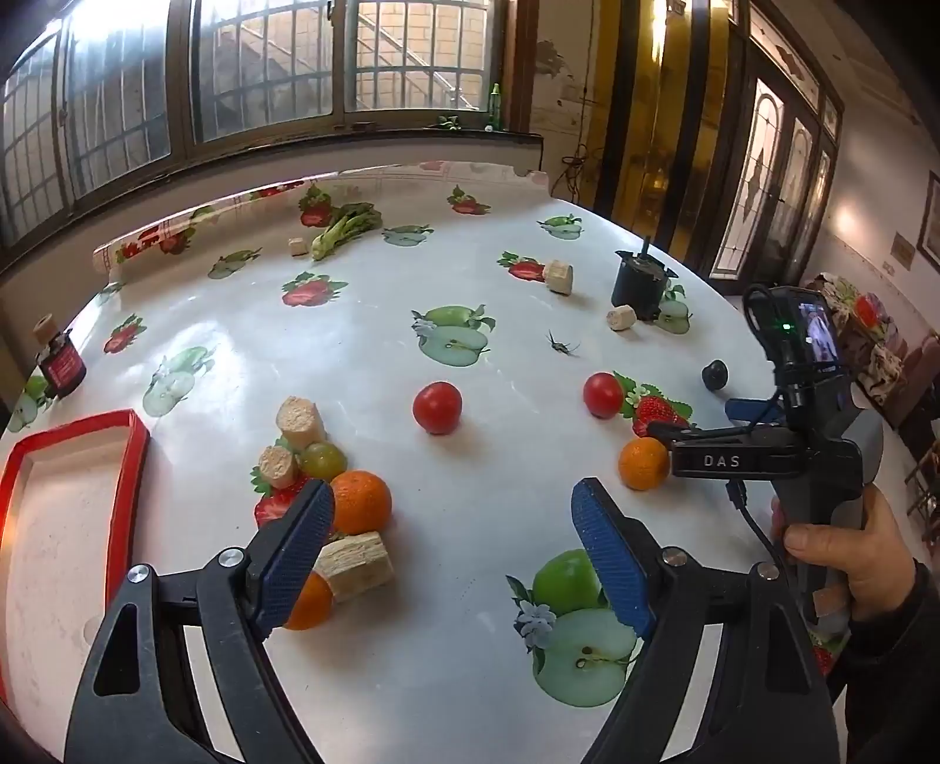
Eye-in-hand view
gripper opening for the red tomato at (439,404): 29 millimeters
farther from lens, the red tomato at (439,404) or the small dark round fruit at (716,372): the small dark round fruit
